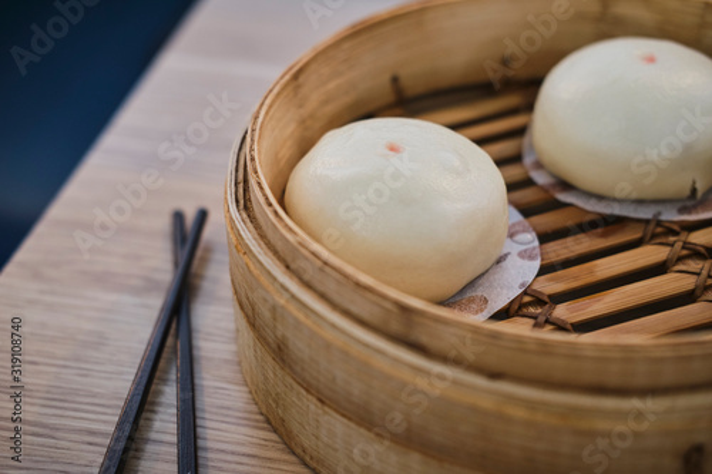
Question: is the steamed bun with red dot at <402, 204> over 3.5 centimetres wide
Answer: Yep

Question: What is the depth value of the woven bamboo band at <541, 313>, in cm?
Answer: 33.9 centimetres

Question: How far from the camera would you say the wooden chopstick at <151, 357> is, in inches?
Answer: 14.3 inches

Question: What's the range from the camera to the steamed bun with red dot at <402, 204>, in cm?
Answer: 32.9 centimetres

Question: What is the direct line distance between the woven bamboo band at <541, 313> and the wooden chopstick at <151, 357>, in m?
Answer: 0.127 metres

